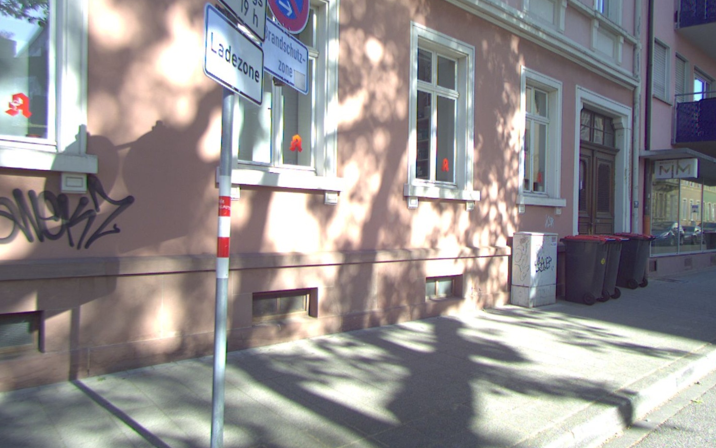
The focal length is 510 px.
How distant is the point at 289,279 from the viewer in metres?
5.14

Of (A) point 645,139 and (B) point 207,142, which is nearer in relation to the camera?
(B) point 207,142

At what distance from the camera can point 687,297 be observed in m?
9.05

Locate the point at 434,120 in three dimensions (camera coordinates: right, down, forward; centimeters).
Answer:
(115, -150, 767)

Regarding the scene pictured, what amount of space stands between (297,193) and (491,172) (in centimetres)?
344

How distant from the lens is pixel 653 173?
460 inches

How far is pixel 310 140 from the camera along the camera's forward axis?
18.7 feet

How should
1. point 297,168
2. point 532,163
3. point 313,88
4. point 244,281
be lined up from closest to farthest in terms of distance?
1. point 313,88
2. point 244,281
3. point 297,168
4. point 532,163

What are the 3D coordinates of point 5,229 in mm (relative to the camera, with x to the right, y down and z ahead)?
(-2517, 41, 3641)

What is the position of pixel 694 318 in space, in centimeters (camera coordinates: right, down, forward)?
(470, 127, 707)

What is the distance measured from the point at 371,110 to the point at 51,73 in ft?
10.5

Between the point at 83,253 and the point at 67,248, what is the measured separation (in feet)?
0.39

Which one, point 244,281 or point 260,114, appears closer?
point 244,281

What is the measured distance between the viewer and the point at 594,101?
382 inches

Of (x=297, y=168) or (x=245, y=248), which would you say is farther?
(x=297, y=168)

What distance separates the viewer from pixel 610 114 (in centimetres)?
1073

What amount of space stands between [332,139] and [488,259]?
10.3 feet

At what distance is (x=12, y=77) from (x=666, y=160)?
40.1ft

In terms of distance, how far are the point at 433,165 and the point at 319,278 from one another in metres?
2.49

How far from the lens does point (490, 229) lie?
749 cm

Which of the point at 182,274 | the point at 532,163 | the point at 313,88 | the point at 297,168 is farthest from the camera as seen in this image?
the point at 532,163

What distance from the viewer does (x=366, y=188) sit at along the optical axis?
19.4ft

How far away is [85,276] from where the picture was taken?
390 cm
